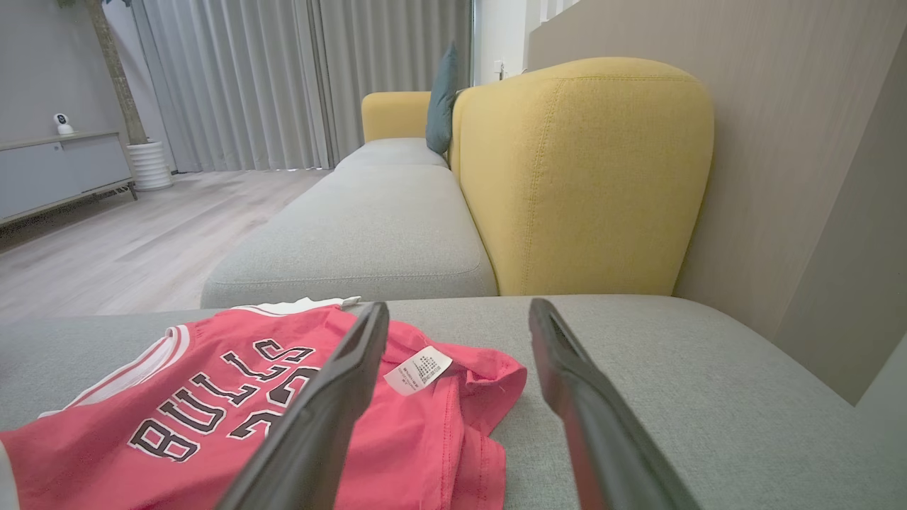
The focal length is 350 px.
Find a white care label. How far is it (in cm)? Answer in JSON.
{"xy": [426, 365], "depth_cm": 27.9}
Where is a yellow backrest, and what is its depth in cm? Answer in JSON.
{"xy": [581, 153], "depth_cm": 50.5}
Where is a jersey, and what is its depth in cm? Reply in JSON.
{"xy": [146, 447], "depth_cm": 25.1}
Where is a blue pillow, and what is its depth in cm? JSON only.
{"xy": [439, 126], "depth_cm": 173.0}
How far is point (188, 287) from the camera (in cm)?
131.2
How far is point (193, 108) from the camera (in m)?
3.231
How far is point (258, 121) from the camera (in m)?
3.344
